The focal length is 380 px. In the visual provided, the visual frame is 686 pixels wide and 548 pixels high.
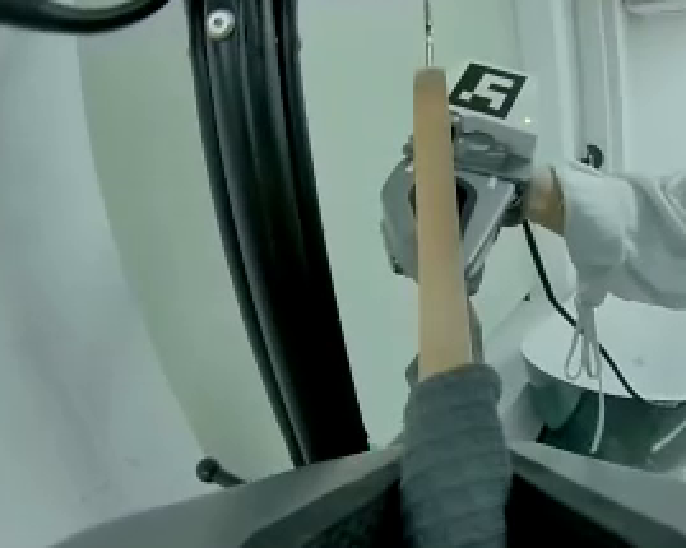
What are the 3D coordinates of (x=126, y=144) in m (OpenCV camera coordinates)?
(-0.324, -0.183, 0.546)

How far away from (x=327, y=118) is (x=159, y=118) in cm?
34.2

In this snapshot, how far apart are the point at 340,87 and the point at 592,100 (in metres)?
2.225

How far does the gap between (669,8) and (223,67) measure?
5.362 m

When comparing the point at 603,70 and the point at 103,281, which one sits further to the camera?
the point at 603,70

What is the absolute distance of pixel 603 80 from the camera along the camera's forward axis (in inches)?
78.05

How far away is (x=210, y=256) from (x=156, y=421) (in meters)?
0.277

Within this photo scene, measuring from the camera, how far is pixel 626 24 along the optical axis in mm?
3075

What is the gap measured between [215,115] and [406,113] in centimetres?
89.0

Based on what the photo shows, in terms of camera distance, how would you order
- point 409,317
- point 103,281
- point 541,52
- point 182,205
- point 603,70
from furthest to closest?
point 603,70, point 541,52, point 409,317, point 182,205, point 103,281

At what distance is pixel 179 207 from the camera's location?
617mm

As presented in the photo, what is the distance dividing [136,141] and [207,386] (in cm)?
40.9

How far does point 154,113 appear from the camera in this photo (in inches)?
22.22

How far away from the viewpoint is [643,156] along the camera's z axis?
368.9 cm

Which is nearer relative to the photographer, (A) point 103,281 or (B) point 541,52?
(A) point 103,281

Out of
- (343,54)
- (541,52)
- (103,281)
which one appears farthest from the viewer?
(541,52)

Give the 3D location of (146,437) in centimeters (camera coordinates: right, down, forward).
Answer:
(-31.2, 24.8, 57.9)

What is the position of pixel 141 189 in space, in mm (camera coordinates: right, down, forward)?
(-305, -121, 572)

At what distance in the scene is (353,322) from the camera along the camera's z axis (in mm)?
922

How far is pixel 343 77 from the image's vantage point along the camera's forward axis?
2.617 feet

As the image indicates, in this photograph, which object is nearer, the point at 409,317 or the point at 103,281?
the point at 103,281

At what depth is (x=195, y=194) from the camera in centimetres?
62.9

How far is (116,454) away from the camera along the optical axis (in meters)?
0.543
